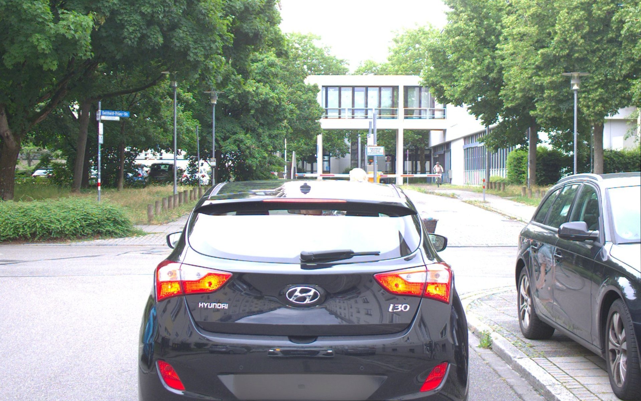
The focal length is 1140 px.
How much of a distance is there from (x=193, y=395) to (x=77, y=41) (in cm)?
2391

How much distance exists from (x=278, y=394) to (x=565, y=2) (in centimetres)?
4282

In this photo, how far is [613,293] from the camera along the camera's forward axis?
7466 mm

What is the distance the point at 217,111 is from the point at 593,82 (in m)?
21.4

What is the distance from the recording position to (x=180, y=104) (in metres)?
51.7

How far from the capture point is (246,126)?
58110mm

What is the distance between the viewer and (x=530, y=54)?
4649 centimetres

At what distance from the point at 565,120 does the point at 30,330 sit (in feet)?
145

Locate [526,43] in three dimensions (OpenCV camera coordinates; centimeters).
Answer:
(812, -592, 4459)

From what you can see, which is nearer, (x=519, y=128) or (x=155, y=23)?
(x=155, y=23)

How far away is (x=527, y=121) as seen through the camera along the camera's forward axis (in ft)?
173

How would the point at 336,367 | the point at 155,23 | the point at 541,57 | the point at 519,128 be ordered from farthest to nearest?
the point at 519,128
the point at 541,57
the point at 155,23
the point at 336,367

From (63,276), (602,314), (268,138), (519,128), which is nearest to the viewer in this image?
(602,314)

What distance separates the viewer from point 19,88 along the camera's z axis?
128 feet

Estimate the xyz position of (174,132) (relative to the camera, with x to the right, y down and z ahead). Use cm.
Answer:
(-678, -298, 5401)

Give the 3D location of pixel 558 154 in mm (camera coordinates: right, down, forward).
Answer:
(11760, -2026, 56136)

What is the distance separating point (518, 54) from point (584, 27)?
18.1ft

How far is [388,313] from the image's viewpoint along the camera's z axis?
5626 millimetres

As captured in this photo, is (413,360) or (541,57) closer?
(413,360)

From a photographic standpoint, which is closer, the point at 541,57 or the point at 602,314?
the point at 602,314

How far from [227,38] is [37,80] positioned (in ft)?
20.3

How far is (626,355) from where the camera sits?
23.7ft

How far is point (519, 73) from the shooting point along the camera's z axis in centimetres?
4622
